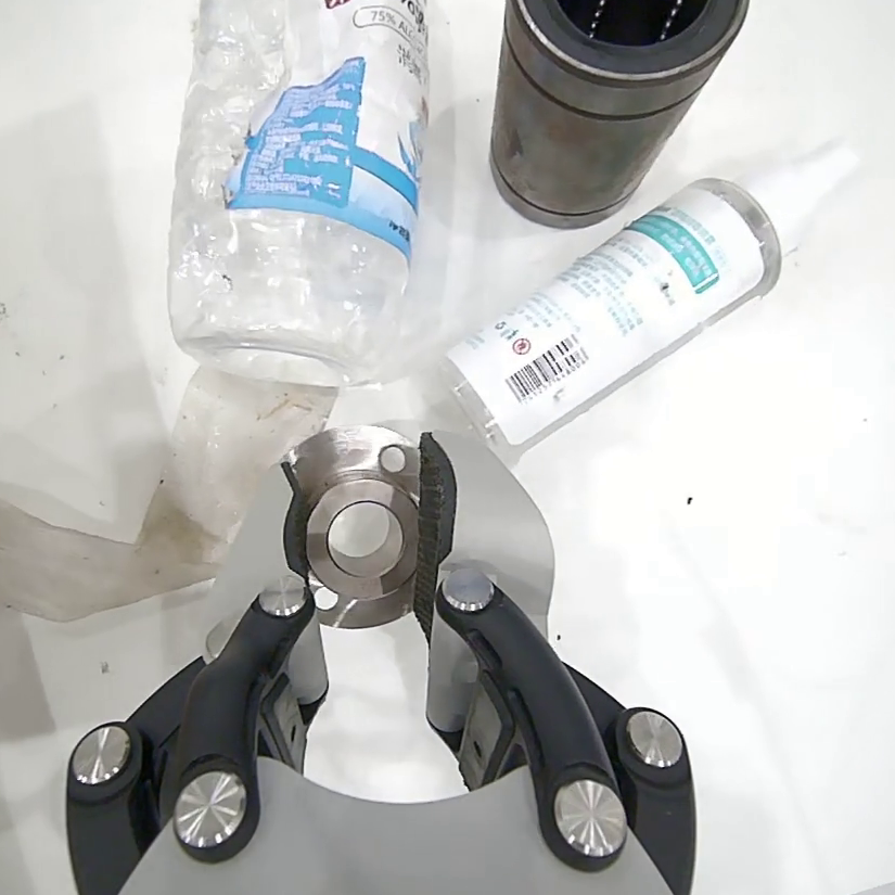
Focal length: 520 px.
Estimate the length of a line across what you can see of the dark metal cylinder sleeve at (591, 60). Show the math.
Actual size ≈ 4.7 cm
Opposite edges: (501, 51), (712, 74)
Size in pixels = sqrt((712 - 501)^2 + (74 - 51)^2) = 212 px
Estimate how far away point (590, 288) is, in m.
0.138
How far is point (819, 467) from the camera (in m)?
0.167
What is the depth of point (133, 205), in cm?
18.9
